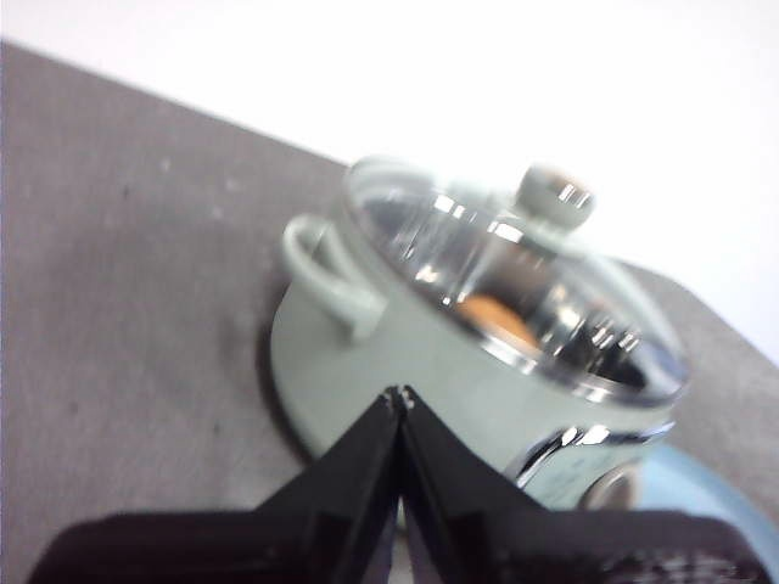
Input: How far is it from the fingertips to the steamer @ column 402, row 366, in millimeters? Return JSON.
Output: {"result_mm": 127}
